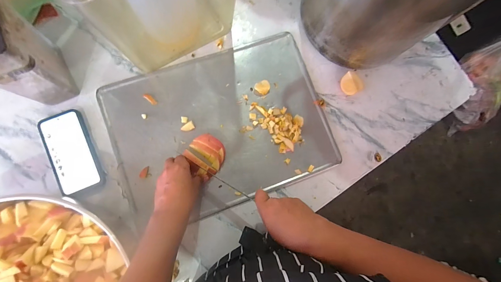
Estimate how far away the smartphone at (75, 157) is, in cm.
45.9
